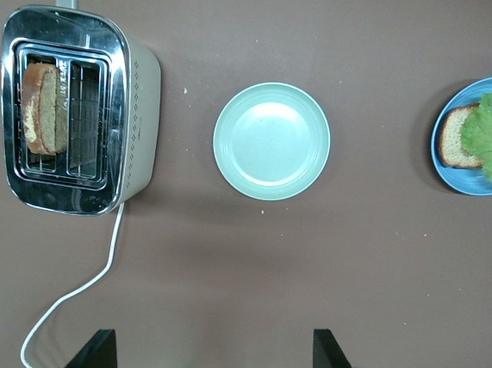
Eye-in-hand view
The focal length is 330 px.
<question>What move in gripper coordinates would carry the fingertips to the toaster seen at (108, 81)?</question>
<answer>14.4cm left, 19.6cm up, 25.0cm forward</answer>
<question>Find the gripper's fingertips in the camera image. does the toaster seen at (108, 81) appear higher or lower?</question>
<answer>higher</answer>
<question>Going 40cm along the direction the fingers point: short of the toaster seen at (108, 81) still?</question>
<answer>no</answer>
